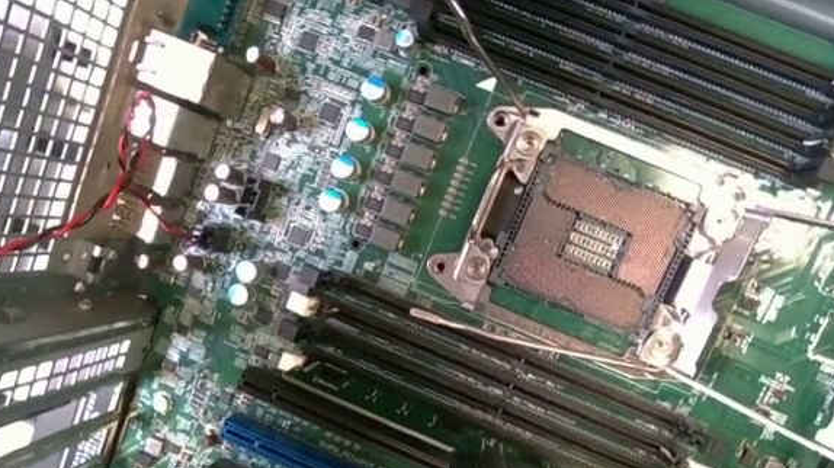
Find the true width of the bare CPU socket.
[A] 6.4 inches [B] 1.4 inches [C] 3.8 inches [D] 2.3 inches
[D]
